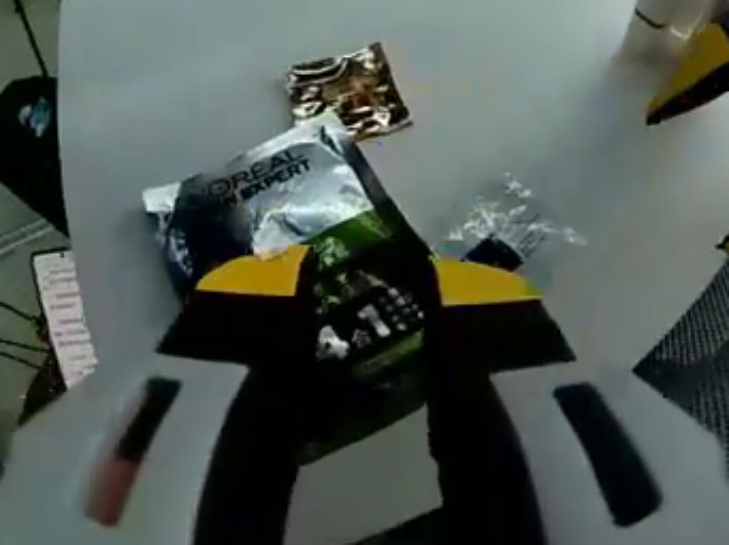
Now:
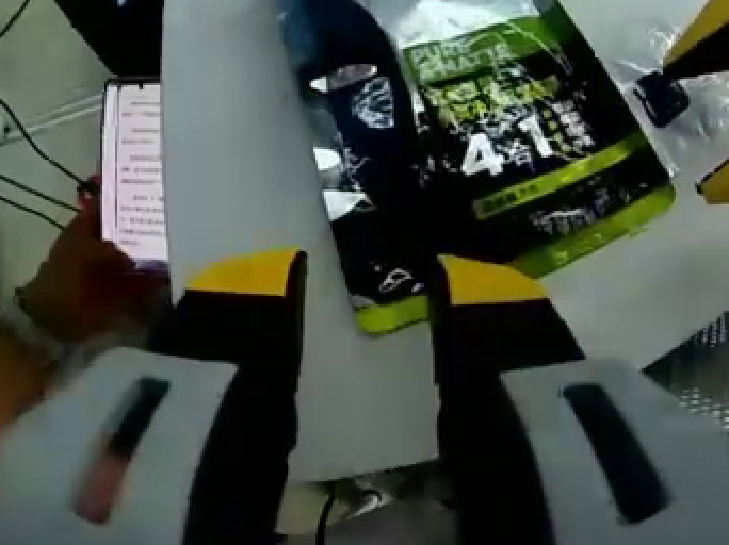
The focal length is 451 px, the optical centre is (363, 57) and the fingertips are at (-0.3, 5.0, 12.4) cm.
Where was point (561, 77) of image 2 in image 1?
[392, 266]
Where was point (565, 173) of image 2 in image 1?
[404, 346]
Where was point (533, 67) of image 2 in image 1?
[367, 261]
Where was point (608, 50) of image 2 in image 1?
[437, 230]
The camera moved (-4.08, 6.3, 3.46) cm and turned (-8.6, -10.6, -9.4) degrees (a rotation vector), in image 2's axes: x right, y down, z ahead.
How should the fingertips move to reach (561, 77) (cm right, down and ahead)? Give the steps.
In image 1: (392, 266)
Lens distortion: too large to triangulate
Depth ≈ 16.6 cm
Right of the camera ≈ 7.8 cm
Down from the camera ≈ 0.8 cm
From the fingertips = (right, down, depth) - fingertips = (7.8, 0.8, 16.6) - (-0.3, 5.0, 12.4) = (8.1, -4.2, 4.2) cm
Is that point where the fingertips would close? no
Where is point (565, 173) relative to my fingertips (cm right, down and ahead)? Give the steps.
In image 1: (404, 346)
Lens distortion: too large to triangulate
Depth ≈ 14.2 cm
Right of the camera ≈ 7.0 cm
Down from the camera ≈ 4.0 cm
From the fingertips = (right, down, depth) - fingertips = (7.0, 4.0, 14.2) - (-0.3, 5.0, 12.4) = (7.3, -1.0, 1.8) cm
Is that point where the fingertips would close? no
